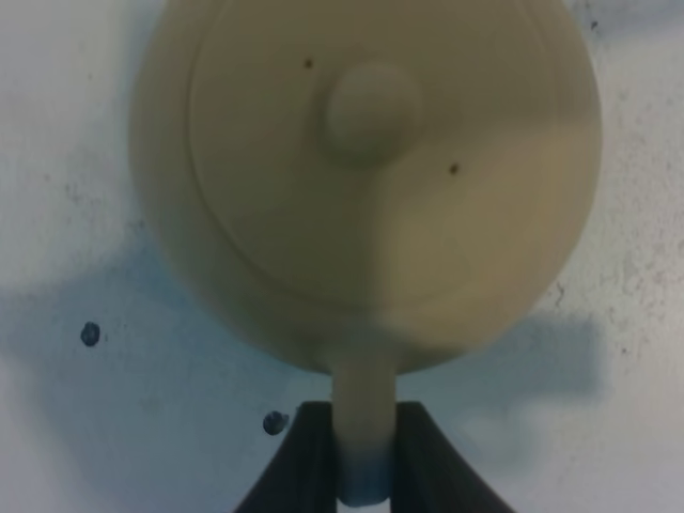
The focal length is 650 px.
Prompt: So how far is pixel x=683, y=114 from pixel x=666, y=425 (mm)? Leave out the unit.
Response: 83

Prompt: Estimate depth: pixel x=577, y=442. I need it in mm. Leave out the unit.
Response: 182

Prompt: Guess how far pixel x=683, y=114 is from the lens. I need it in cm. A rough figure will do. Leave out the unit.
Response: 17

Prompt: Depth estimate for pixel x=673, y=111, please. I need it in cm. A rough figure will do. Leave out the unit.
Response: 17

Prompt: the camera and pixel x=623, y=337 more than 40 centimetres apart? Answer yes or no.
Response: No

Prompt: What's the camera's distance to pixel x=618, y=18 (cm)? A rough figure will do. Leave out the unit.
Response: 17

